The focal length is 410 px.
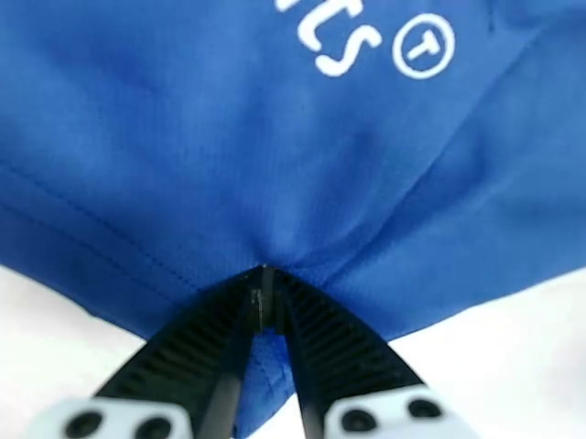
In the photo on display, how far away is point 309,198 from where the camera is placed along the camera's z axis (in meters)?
0.12

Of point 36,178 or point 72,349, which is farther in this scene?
point 72,349

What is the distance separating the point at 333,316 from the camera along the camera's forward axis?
103mm

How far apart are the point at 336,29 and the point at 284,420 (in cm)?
13.4

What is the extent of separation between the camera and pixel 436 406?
0.07 m

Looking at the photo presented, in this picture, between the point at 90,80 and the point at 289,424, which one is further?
the point at 289,424

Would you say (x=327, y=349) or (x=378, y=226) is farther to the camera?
(x=378, y=226)

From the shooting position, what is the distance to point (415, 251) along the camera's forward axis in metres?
0.13

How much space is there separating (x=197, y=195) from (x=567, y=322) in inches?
5.32

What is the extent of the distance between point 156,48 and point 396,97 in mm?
64

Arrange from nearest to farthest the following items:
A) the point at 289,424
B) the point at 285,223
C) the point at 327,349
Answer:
1. the point at 327,349
2. the point at 285,223
3. the point at 289,424

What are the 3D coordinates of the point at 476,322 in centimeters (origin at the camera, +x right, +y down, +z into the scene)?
(6.3, 3.5, 14.3)

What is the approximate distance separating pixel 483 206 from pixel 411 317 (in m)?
0.04

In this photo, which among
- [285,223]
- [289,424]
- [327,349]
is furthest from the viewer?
[289,424]

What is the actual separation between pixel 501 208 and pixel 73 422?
0.12 m

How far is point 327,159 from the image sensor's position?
0.12m

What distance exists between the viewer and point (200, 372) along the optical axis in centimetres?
8.5

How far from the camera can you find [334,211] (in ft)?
0.40

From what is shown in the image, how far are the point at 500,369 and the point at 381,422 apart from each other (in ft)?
0.35

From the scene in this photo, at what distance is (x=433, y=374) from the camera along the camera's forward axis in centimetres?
15.3

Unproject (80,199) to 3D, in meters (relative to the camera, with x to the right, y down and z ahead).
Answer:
(-0.057, -0.005, 0.111)

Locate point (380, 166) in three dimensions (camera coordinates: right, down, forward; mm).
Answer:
(25, -15, 118)

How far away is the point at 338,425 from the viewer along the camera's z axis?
0.231 feet
